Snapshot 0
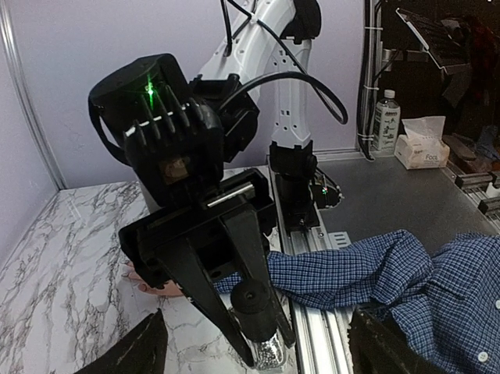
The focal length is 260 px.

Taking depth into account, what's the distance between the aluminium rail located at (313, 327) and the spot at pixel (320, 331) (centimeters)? 1.3
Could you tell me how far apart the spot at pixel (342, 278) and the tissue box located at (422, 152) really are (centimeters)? 47.6
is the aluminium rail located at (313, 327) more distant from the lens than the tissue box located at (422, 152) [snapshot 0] No
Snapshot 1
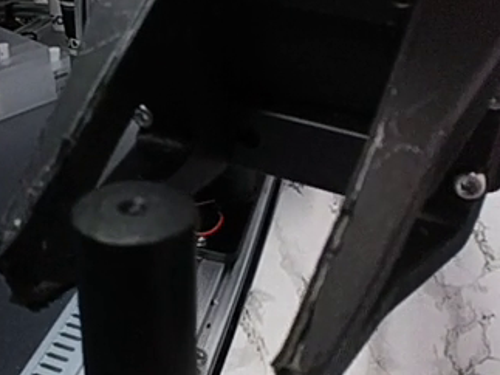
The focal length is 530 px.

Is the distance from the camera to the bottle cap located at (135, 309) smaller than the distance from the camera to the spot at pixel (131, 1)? Yes
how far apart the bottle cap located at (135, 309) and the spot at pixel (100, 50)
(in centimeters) 4.8
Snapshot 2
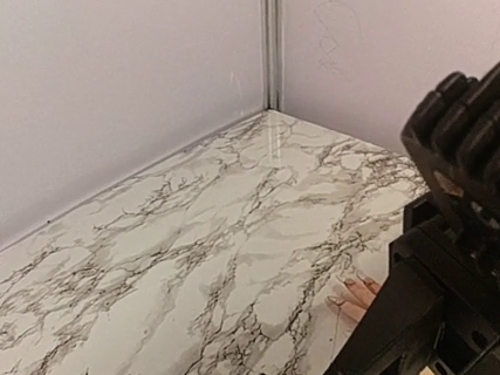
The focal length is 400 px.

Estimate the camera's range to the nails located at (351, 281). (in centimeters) 42.6
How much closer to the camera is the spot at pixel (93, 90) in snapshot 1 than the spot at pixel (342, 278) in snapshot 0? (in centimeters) 27.0
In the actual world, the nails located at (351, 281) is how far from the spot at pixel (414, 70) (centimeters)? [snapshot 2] 41.5
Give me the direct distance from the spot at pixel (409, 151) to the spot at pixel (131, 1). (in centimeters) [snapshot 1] 5.7
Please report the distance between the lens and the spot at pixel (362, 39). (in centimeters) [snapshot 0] 56.8
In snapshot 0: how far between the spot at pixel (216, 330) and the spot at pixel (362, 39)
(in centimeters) 72.4
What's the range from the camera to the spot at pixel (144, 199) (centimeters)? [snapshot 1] 6.1
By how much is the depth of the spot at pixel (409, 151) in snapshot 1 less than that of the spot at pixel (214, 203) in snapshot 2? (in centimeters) 51.7
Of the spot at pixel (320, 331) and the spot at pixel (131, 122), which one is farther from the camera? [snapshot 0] spot at pixel (320, 331)
